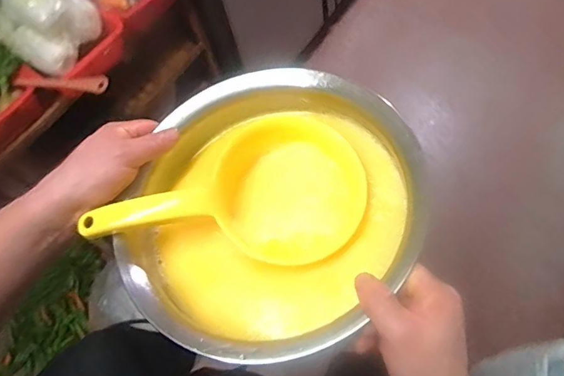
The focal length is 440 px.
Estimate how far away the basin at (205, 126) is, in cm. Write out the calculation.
Edges: (112, 237), (424, 235)
Physical size ~ 30.9 cm
Apparent size = sqrt((424 - 112)**2 + (237 - 235)**2) = 312 px
Depth = focal length * physical size / apparent size = 440 * 30.9 / 312 = 43.6 cm
